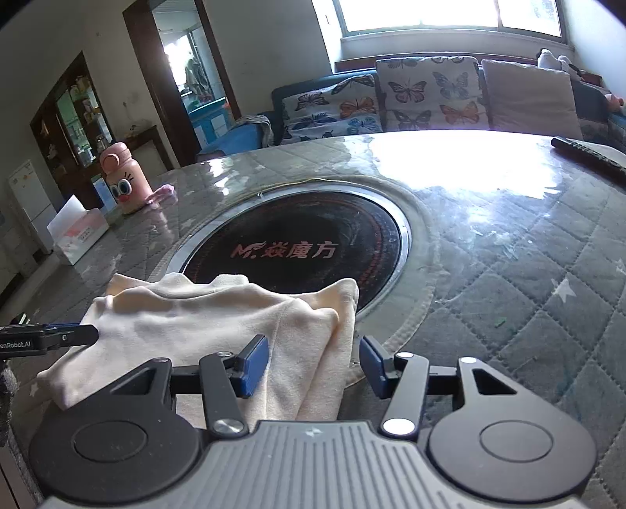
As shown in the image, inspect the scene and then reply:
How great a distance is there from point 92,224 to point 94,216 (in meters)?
0.02

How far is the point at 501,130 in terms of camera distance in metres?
1.24

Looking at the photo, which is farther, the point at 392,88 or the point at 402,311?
the point at 392,88

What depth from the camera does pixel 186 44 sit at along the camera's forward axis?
114.31 inches

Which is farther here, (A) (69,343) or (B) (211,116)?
(B) (211,116)

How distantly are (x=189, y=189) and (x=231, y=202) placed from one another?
6.82 inches

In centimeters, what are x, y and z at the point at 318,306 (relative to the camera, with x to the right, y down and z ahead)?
(0.4, 2.4, 19.7)

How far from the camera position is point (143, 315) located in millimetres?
229

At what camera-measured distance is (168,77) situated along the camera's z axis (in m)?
2.04

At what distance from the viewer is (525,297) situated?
0.546 feet

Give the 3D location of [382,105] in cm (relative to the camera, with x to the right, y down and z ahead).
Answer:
(40.2, -97.3, 147.1)

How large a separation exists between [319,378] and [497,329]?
0.385 feet

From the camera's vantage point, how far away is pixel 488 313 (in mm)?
168

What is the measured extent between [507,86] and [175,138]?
2720 millimetres

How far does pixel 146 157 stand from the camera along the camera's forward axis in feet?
8.19

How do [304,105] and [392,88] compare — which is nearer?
[392,88]

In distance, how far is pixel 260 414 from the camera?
0.428 feet

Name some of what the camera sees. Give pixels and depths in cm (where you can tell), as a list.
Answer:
- dark remote (587,153)
- round black cooktop (305,243): 28.5 cm
